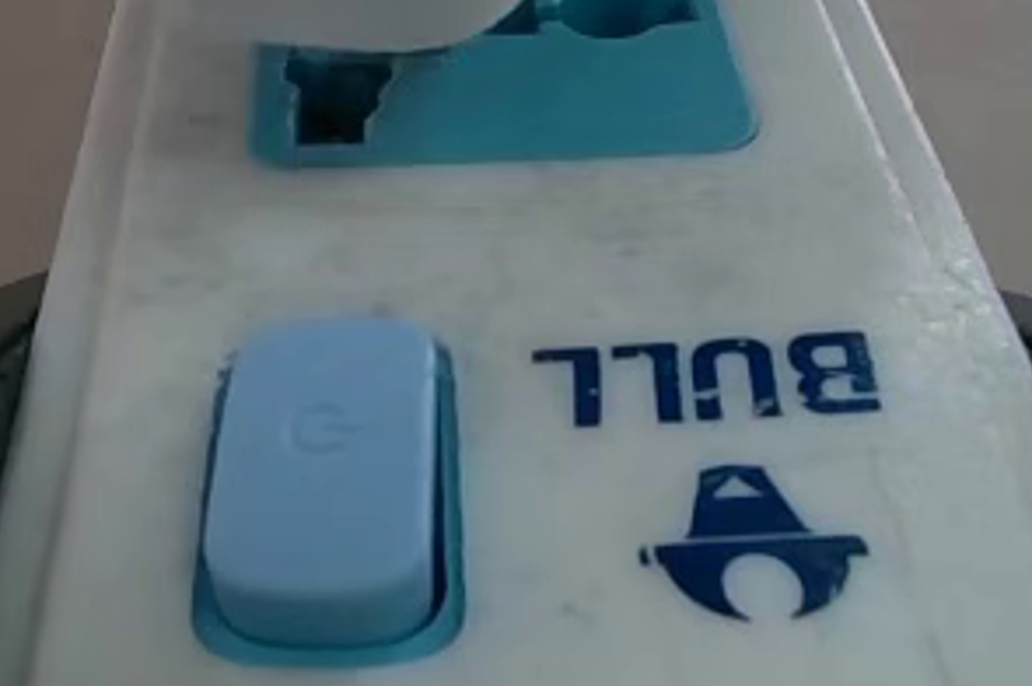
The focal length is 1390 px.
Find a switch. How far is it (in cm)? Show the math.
Location: (327, 484)
Opposite edges: (210, 480), (440, 487)
Size in the image = √((440 − 210)² + (487 − 480)²) = 230 px
True size ≈ 1.1 cm
Distance from the camera = focal length × true size / size in the image = 1390 × 1.1 / 230 = 6.6 cm
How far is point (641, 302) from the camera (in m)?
0.077
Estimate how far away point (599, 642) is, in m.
0.063
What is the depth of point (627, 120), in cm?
8.7
